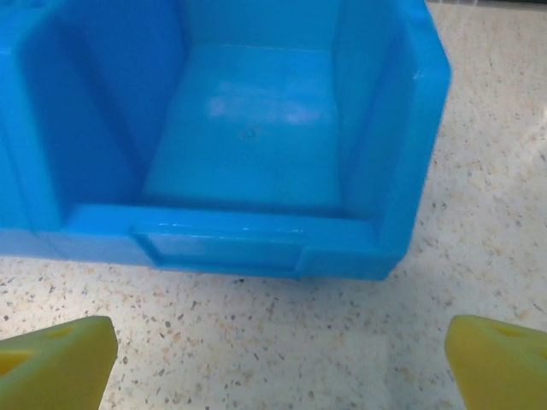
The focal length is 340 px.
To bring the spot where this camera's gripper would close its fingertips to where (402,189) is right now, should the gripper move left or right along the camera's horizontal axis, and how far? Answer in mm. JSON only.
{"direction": "right", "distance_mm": 46}

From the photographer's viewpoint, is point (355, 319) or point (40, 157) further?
point (355, 319)

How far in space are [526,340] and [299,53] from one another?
27.7cm

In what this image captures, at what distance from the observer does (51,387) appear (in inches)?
2.71

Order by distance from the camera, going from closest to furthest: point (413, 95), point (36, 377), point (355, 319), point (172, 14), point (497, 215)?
point (36, 377) < point (413, 95) < point (355, 319) < point (497, 215) < point (172, 14)

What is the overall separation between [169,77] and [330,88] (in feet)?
0.408

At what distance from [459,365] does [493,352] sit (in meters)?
0.016

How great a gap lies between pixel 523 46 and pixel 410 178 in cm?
30.6

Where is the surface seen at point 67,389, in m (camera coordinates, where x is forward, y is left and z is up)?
(0.074, 0.046, -0.040)

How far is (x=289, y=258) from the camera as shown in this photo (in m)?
0.150

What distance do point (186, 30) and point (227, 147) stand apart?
0.413ft

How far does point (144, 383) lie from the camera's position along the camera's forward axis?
154 mm

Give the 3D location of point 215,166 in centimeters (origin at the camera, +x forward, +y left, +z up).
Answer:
(22.2, 3.9, 2.7)

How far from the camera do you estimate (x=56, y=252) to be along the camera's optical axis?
0.153 metres

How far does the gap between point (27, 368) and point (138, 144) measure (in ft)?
0.518

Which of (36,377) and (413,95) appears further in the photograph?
(413,95)

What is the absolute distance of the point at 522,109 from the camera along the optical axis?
266mm

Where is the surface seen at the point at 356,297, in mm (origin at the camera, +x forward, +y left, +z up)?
(179, -44, -48)

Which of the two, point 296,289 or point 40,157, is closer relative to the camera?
point 40,157

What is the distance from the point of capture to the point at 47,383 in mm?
68

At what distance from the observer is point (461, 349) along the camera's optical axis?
8.6 centimetres

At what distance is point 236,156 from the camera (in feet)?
0.746

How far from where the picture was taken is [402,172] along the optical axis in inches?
4.81

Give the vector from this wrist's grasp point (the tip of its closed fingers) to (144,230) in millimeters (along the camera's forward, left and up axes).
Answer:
(45, 55, 26)

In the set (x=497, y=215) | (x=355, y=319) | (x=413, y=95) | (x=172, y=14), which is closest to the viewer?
(x=413, y=95)

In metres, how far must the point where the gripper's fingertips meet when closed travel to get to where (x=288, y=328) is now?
0.081

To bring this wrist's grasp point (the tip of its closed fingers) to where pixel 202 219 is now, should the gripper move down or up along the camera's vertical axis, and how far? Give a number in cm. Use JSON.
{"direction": "up", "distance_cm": 3.0}
